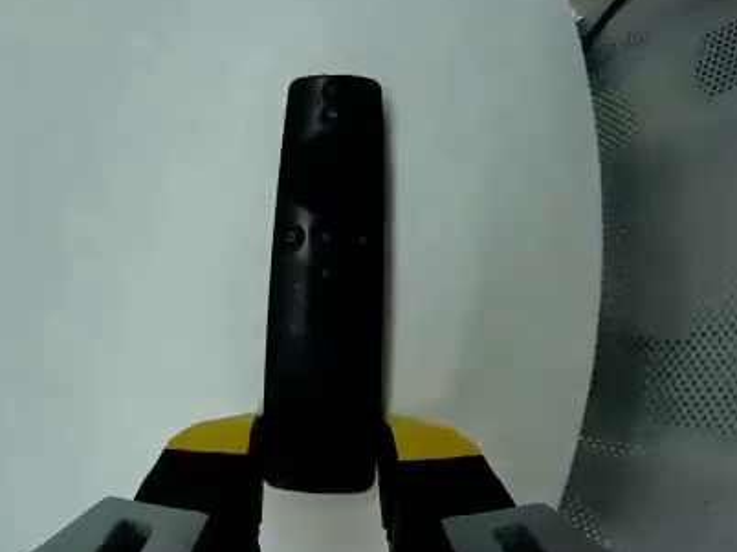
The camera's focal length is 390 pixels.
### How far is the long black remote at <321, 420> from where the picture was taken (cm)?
10.5 cm

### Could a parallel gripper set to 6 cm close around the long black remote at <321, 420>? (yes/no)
yes

